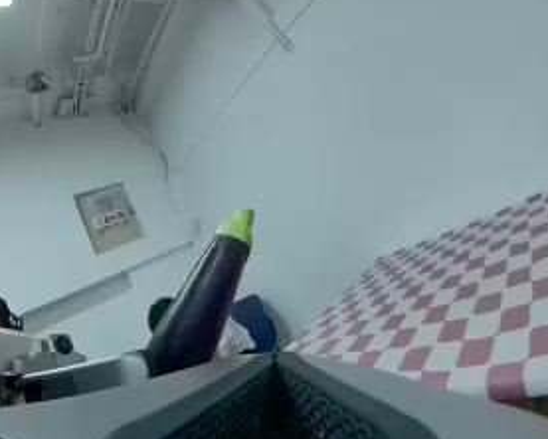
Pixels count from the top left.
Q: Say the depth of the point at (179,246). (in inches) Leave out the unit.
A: 104.8
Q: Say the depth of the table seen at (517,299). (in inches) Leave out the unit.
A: 21.3
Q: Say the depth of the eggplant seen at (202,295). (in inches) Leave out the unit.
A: 7.4
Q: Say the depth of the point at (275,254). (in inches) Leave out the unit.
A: 84.7
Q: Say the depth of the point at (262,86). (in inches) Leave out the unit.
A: 69.7
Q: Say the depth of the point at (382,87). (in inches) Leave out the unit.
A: 51.0
